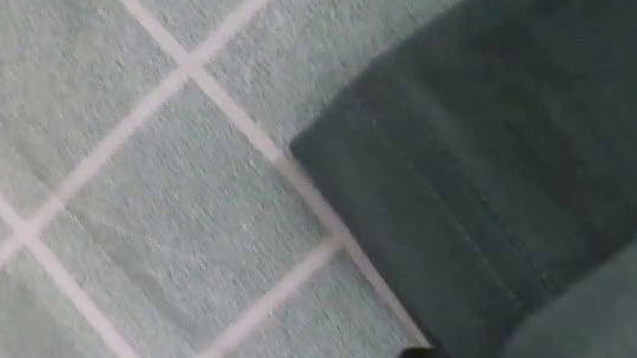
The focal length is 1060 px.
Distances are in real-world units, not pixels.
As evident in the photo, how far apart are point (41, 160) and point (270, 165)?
0.161 ft

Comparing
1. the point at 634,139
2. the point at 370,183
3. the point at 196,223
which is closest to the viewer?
the point at 634,139

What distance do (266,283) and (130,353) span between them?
3.3cm

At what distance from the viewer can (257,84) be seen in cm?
19.6

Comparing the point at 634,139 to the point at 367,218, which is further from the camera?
the point at 367,218

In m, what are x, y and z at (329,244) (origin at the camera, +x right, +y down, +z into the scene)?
(0.002, 0.012, 0.193)

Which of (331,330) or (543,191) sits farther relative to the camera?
(331,330)

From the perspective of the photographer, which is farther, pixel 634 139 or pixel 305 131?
pixel 305 131

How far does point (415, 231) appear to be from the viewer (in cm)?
18.0

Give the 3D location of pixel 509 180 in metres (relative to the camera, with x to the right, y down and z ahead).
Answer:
(0.031, 0.000, 0.172)

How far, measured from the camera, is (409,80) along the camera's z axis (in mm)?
178

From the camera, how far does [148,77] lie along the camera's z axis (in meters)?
0.205

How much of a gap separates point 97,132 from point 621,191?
10.2cm

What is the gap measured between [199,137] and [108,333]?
0.044 meters

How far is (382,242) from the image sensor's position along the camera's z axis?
0.184 meters

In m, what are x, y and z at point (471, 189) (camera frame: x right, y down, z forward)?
(0.025, 0.002, 0.175)

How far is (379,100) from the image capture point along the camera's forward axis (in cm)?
18.1

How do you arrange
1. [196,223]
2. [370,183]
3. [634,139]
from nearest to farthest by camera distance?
[634,139]
[370,183]
[196,223]

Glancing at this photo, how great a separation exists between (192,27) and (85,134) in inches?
1.24

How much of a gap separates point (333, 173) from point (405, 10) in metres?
0.031

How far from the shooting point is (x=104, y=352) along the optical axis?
0.709ft

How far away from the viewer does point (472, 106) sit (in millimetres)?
174

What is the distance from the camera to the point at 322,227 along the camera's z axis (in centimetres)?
19.4
